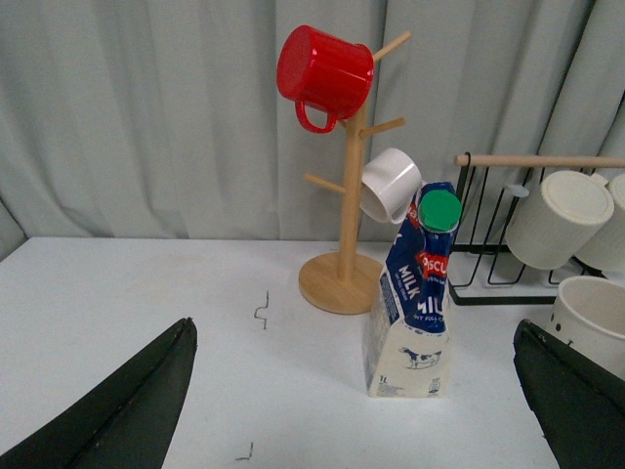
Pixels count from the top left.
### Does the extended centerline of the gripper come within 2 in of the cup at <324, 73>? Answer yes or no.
Yes.

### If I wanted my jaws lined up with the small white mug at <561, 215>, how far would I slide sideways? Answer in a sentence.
The side-to-side move that centers the gripper on the small white mug at <561, 215> is 9.9 in right.

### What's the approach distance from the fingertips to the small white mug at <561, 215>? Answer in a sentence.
Looking down the gripper's axis, the fingertips are behind the small white mug at <561, 215> by 11.2 in.

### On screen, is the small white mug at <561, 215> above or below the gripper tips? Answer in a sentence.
In the shot, the small white mug at <561, 215> is above the gripper tips.

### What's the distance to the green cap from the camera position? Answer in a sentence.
From where the picture was taken, the green cap is about 11.4 in away.

